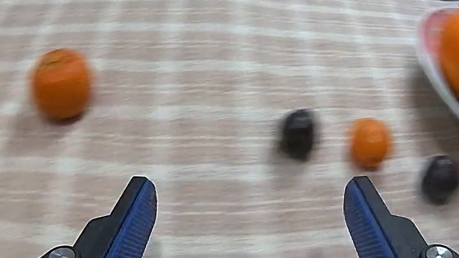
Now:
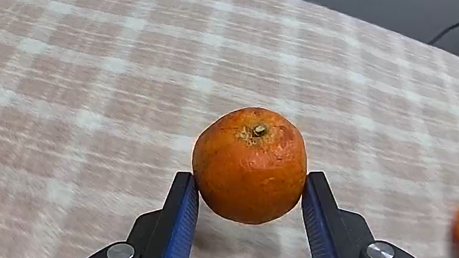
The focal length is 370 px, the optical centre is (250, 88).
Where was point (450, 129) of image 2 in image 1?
[350, 58]
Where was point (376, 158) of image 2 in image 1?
[256, 94]
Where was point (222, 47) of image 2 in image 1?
[114, 31]
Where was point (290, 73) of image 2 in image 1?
[175, 38]
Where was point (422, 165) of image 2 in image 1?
[312, 94]
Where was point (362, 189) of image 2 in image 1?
[239, 123]
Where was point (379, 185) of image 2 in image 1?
[258, 118]
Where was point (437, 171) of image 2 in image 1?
[330, 97]
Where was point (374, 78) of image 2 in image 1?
[262, 26]
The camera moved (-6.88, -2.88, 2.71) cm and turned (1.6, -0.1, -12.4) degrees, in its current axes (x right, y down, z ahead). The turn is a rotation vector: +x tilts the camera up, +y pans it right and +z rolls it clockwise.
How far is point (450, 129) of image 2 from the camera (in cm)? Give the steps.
Same point in image 1: (350, 58)
Lens distortion: too large to triangulate
Depth ≈ 23.9 cm
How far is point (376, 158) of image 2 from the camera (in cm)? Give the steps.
Same point in image 1: (256, 94)
Lens distortion: too large to triangulate
Depth ≈ 20.0 cm
